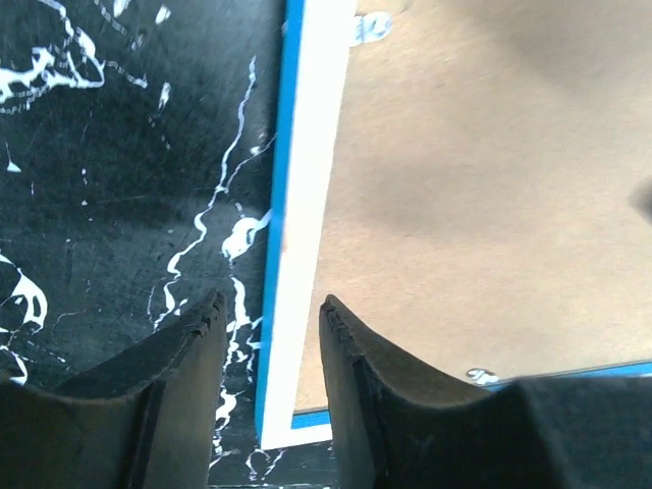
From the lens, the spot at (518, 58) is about 16.3 cm away.
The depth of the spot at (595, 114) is 18.8 cm.
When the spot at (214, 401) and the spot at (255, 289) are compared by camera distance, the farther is the spot at (255, 289).
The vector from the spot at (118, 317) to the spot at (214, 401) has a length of 8.8 cm.
